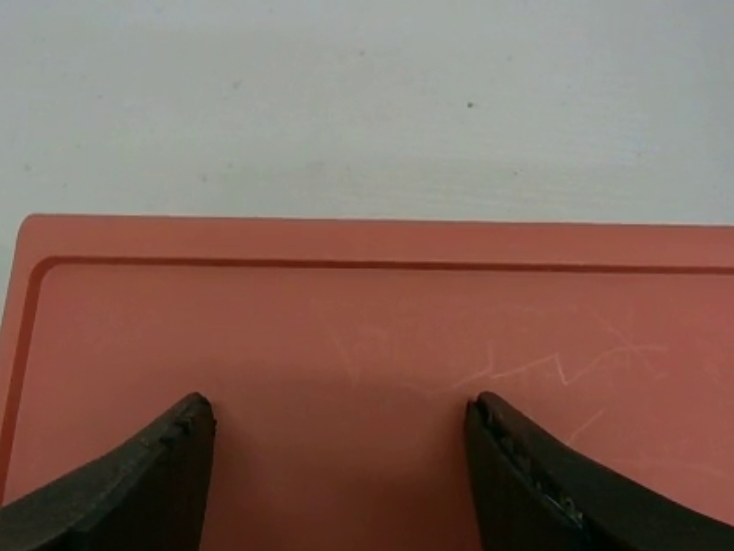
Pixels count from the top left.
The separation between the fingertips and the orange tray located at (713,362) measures 8cm.
